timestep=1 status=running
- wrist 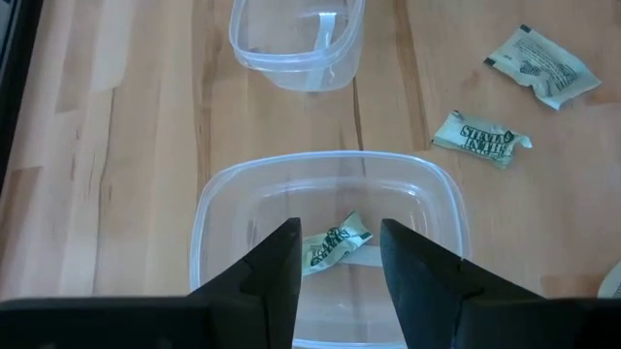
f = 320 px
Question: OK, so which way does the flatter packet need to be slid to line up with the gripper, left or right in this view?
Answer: left

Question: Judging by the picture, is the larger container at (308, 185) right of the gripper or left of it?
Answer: left

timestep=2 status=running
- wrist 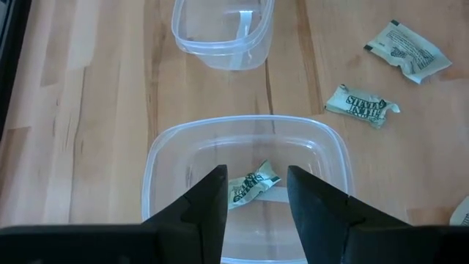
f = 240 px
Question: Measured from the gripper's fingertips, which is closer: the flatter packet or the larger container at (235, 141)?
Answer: larger container

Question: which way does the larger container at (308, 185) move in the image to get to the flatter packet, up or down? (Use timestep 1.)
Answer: up

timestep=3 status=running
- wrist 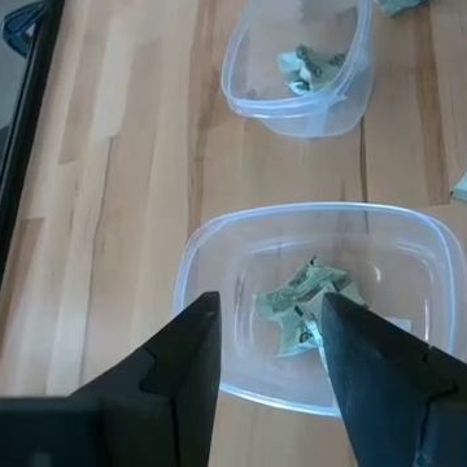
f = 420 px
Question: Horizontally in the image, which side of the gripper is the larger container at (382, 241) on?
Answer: right

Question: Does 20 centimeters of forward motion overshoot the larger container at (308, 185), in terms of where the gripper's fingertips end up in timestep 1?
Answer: yes

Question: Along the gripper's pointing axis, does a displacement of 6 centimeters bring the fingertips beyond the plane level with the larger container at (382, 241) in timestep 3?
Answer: no

